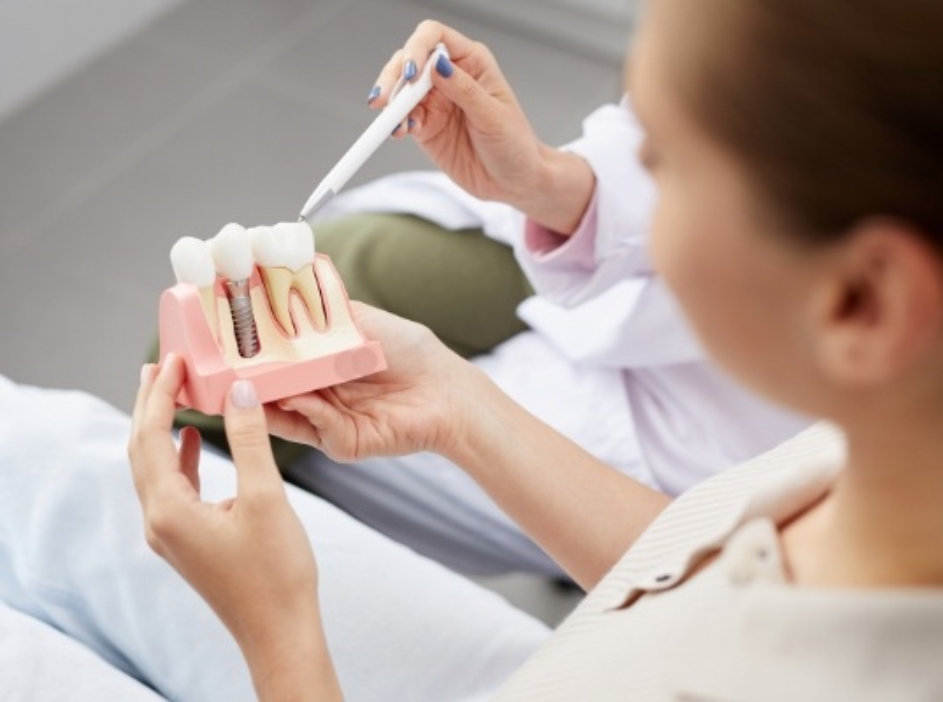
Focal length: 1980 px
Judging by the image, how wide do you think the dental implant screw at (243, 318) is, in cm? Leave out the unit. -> 1.0
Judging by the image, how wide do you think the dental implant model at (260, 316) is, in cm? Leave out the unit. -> 10.1
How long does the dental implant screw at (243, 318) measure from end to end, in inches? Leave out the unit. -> 1.4
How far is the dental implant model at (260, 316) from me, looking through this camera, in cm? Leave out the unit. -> 90.3
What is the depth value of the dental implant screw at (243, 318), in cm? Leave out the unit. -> 88.9
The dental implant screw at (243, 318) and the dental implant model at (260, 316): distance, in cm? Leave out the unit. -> 1.6
